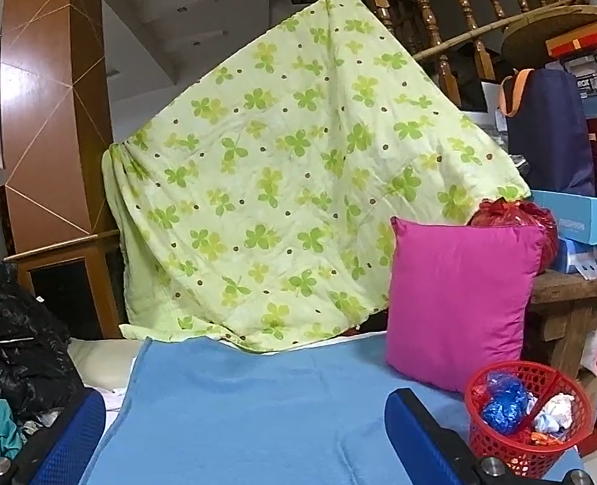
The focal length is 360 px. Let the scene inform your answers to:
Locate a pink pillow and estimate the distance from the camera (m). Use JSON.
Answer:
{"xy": [462, 300], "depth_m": 0.673}

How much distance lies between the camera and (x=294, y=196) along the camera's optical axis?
4.461ft

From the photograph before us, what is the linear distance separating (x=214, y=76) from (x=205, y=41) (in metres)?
3.143

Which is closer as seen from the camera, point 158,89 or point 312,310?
point 312,310

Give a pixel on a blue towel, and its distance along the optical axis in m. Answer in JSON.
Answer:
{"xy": [244, 475], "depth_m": 0.532}

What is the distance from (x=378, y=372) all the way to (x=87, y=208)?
3.555ft

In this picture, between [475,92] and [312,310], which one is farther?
[475,92]

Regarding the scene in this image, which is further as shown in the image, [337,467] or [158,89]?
[158,89]

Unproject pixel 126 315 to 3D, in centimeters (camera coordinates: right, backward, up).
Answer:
(-68.3, -128.6, -28.3)

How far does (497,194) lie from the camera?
825mm

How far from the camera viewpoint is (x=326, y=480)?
0.503 m

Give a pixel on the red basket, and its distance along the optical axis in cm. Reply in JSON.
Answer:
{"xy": [529, 428], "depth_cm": 42.3}

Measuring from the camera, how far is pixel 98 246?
3.688ft

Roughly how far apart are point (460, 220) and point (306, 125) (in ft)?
2.372

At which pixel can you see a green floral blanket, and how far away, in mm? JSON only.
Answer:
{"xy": [290, 172], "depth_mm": 1354}

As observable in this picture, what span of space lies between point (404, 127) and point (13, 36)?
158.4 cm

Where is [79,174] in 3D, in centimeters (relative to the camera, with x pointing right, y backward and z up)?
(-76.2, -108.6, 26.7)

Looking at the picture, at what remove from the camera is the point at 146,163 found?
1308mm

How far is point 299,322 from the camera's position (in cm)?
120.7

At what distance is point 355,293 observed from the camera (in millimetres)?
1271

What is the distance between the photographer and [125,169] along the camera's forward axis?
1281 mm

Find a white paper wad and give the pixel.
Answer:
[555, 414]
